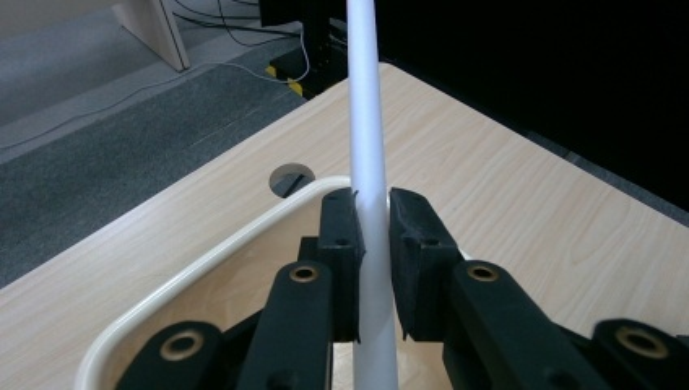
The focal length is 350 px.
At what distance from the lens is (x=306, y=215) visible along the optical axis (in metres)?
0.195

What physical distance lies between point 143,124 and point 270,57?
620 mm

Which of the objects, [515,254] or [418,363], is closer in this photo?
[418,363]

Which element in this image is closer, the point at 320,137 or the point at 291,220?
the point at 291,220

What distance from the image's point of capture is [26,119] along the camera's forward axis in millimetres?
1316

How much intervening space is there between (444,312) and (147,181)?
1284mm

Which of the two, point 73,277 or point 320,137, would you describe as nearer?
point 73,277

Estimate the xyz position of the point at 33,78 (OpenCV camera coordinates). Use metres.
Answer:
(-1.299, -0.487, 1.461)

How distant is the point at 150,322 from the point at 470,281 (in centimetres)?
14.0

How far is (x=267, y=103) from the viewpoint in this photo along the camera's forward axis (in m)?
1.421

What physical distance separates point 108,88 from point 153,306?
1646 mm

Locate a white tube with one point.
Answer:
[363, 106]

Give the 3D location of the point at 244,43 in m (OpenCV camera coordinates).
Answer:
(-0.476, -0.724, 1.670)

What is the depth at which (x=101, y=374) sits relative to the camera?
0.427 ft

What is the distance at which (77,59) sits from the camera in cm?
155.1

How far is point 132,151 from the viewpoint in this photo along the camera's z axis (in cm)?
124.0

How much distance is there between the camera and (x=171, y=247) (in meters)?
0.328

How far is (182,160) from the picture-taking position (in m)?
1.226
